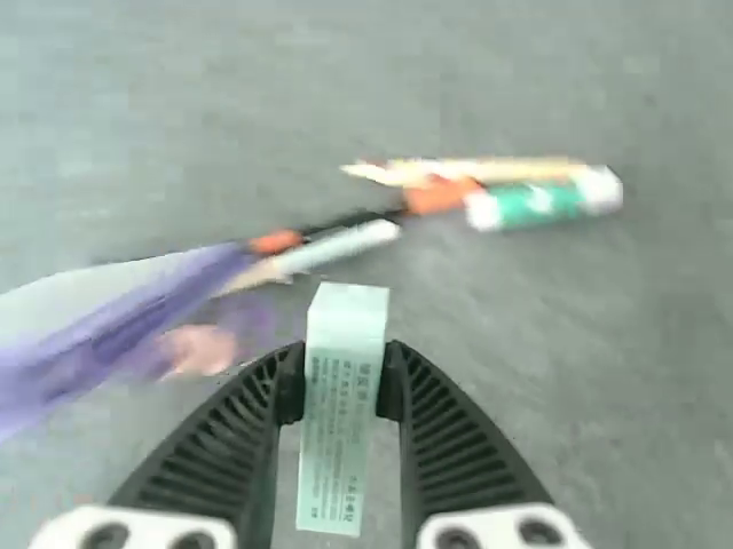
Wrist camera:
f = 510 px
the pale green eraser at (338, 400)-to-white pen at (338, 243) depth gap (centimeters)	19.1
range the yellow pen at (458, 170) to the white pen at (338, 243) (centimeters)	8.5
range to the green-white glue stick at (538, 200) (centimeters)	29.7
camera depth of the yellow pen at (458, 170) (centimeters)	31.2
